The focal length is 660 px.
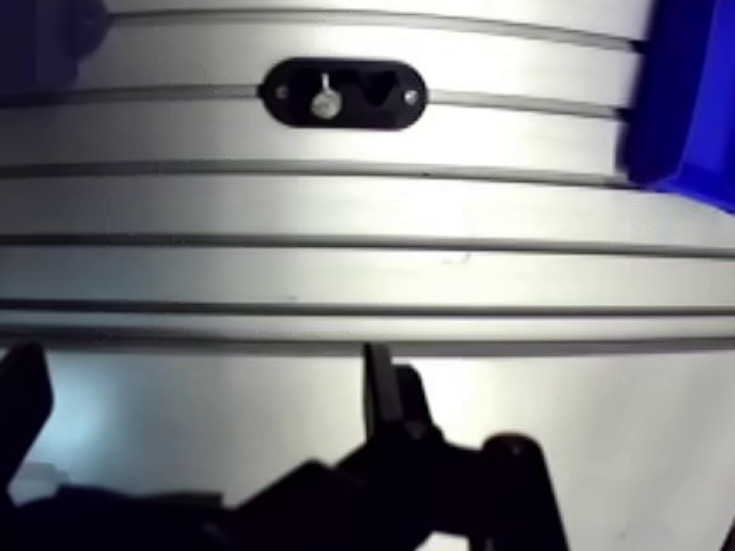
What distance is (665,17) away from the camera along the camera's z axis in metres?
0.396

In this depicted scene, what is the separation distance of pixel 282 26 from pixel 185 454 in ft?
1.053

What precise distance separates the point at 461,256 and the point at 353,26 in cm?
17.3

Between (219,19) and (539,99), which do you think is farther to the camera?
(539,99)

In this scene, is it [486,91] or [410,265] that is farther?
[410,265]

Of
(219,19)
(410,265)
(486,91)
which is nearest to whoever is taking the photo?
(219,19)

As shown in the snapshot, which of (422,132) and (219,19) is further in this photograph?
(422,132)

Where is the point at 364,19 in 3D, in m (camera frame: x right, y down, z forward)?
(0.000, -0.166, 0.402)

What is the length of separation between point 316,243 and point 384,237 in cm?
4.7

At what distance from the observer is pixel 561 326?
48.4cm

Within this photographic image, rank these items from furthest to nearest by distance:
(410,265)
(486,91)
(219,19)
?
(410,265) → (486,91) → (219,19)

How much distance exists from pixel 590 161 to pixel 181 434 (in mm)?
362

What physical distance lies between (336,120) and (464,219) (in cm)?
11.3

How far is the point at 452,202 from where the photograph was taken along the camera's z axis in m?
0.443

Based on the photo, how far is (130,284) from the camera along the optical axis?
0.439 meters

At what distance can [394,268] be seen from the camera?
1.490ft

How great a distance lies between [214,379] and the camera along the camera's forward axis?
18.07 inches

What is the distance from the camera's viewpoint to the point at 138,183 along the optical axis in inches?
16.42

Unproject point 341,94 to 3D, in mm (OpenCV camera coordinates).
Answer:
(-14, -107, 377)

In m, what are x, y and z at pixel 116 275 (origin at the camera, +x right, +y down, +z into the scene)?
(-0.175, 0.000, 0.436)

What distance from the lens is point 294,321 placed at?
1.516ft

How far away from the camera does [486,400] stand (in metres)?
0.487

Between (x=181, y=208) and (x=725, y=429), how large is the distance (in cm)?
49.9
